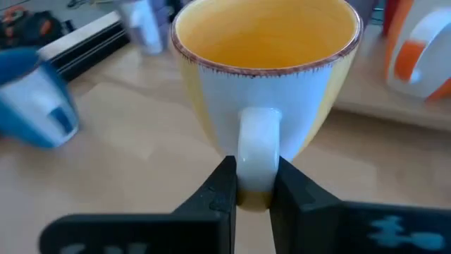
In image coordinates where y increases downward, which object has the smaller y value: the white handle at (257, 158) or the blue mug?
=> the blue mug
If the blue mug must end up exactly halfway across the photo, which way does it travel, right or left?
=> right
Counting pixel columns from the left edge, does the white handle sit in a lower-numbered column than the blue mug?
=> no
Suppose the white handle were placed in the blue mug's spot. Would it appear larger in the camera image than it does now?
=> no
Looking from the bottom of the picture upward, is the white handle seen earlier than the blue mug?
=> yes
